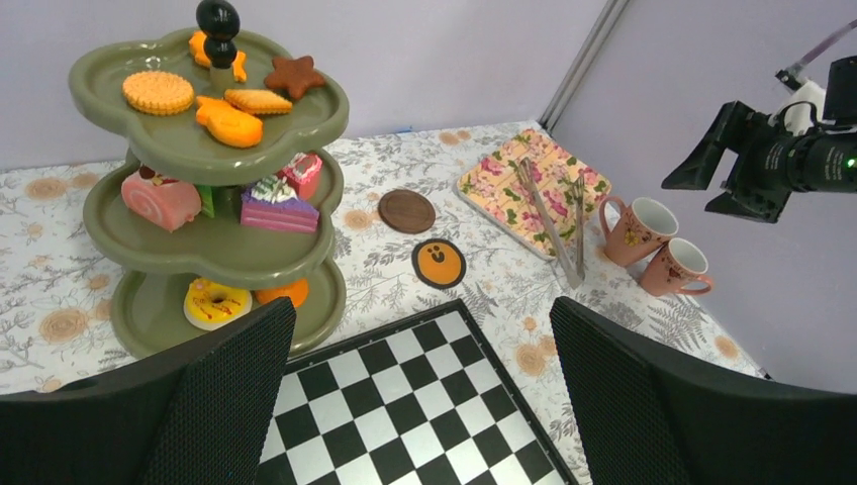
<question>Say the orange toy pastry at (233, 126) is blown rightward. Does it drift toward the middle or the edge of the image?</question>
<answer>the middle</answer>
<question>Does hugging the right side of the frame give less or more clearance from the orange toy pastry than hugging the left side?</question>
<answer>more</answer>
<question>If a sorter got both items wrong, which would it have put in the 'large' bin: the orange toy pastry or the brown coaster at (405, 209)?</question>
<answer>the orange toy pastry</answer>
